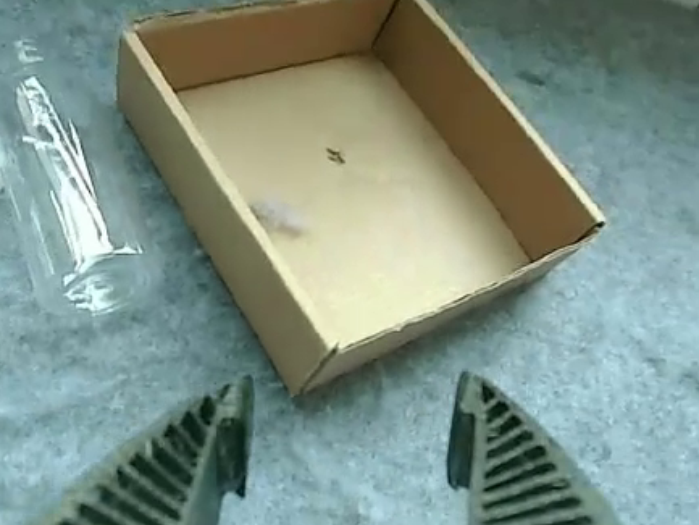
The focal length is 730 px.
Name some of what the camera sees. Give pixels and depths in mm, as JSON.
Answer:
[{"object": "bottle", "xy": [68, 199], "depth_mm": 274}, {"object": "cardboard box", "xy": [217, 199], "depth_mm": 256}]

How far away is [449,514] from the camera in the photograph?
0.855 feet

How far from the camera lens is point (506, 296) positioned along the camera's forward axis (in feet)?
1.059

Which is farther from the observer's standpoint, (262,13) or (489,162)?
(489,162)

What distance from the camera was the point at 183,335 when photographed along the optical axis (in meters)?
0.261

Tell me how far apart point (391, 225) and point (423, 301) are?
0.038 meters

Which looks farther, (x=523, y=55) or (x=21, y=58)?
(x=523, y=55)

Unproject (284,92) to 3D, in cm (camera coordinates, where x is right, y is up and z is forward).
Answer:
(-3.0, 8.0, 34.2)

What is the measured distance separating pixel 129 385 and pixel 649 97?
348 millimetres

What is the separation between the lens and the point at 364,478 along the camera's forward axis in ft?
0.841

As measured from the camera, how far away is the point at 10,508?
21.3 cm

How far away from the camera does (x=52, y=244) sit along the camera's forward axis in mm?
262

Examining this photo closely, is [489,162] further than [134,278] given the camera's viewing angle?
Yes

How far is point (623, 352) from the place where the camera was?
32.8 cm

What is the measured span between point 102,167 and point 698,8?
0.467 m

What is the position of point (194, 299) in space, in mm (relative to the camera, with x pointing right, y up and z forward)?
(-58, -14, 270)

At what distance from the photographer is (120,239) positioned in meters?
0.273

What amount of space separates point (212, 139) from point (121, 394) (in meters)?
0.121
